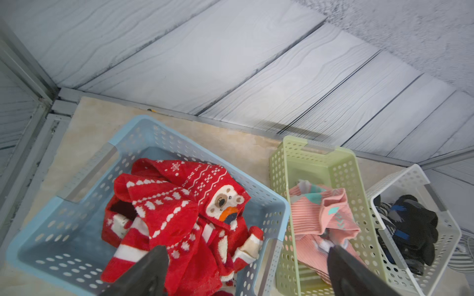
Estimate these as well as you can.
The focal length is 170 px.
### How far is the fingertip position from the green basket at pixel 315,161? Measure in inches. Roughly is fine. Number only.
16

### does the gripper need to shift left to line up with the blue basket at pixel 60,250
yes

### Teleop check — nudging the hand 5.9 inches forward, would it still be short of the blue basket at pixel 60,250?
no

